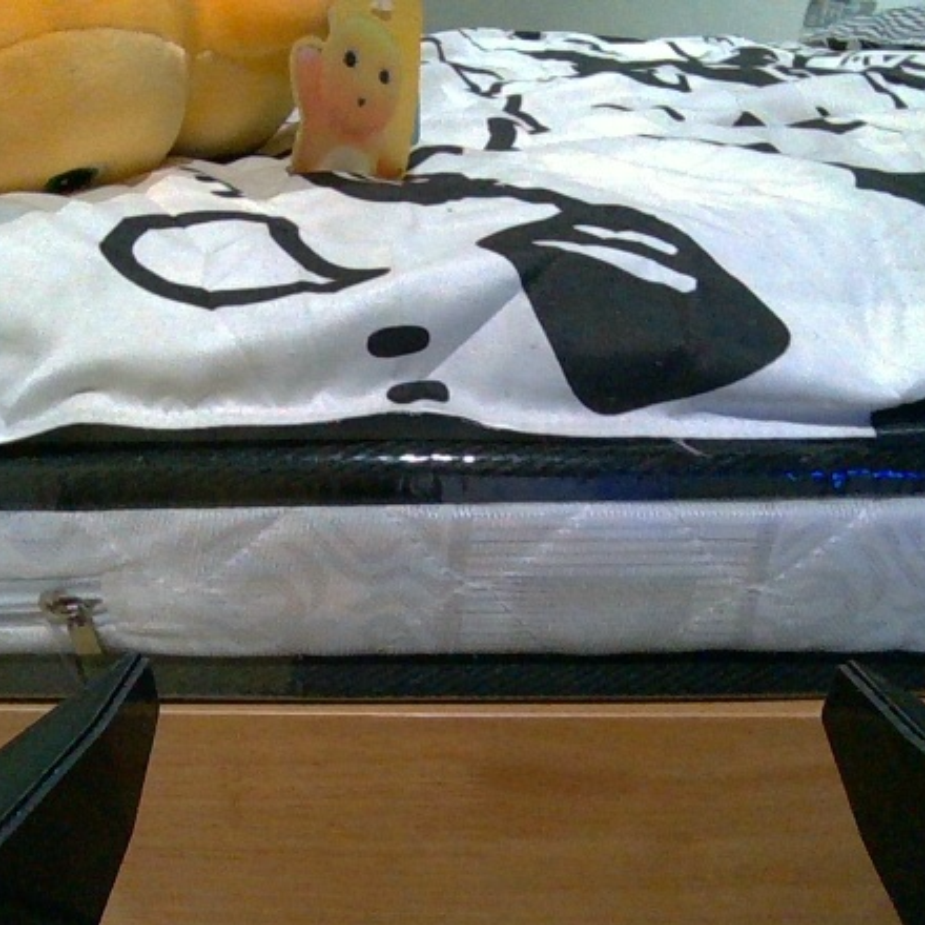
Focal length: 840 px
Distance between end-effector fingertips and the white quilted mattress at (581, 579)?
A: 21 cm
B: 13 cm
B: 13 cm
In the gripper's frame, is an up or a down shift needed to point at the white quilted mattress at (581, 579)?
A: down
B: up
A: down
